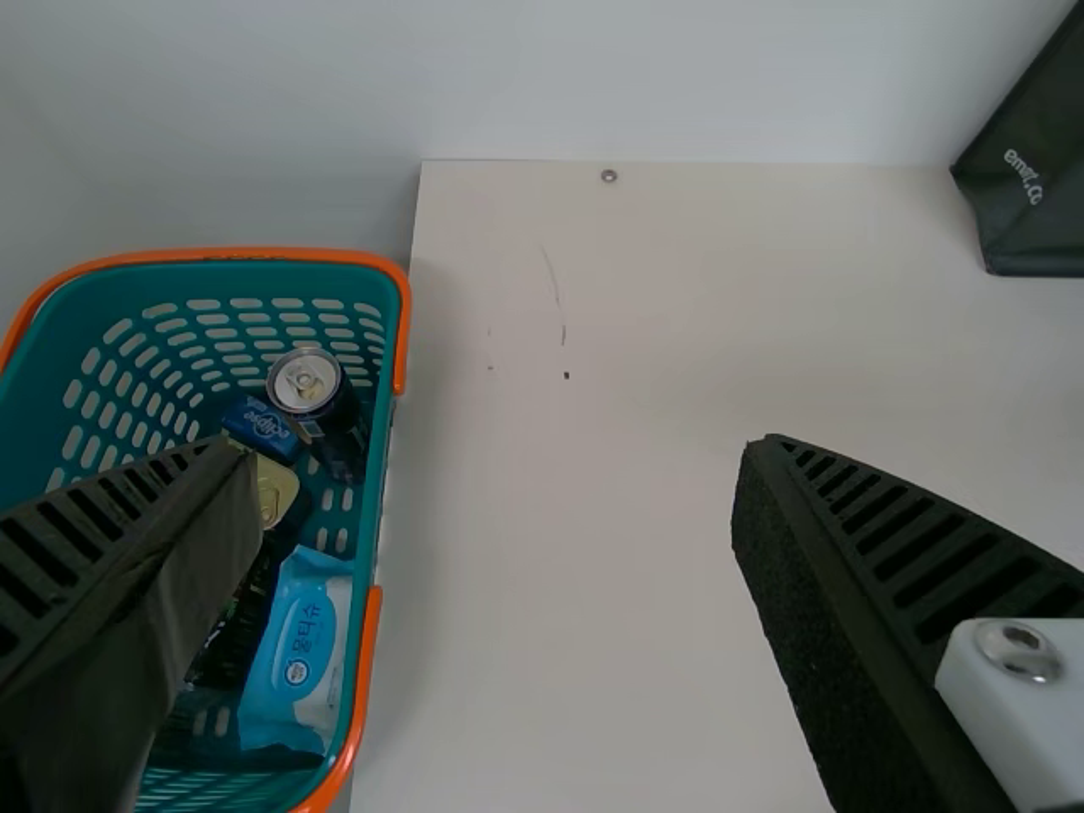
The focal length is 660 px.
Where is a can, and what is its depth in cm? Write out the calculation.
Pixel: (310, 388)
Endpoints: (301, 434), (353, 393)
Size in the image = sqrt((353 - 301)**2 + (434 - 393)**2) = 66 px
Actual size ~ 4.9 cm
Distance from the camera = focal length * actual size / size in the image = 660 * 4.9 / 66 = 49.0 cm
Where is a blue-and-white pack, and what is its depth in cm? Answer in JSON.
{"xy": [292, 695], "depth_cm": 47.8}
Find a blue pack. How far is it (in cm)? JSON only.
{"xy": [254, 422], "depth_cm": 61.1}
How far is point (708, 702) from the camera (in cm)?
40.4
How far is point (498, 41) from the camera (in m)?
0.50
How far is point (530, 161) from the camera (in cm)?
60.6
